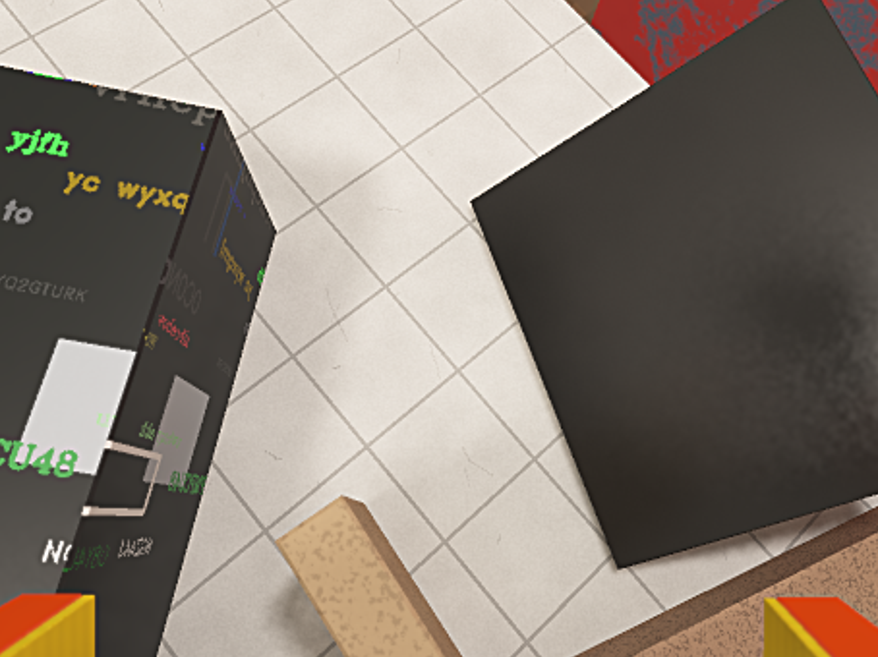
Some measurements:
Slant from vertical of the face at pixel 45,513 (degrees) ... 90
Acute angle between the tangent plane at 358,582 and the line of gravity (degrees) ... 90
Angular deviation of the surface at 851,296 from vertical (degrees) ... 50
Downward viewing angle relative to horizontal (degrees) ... 74
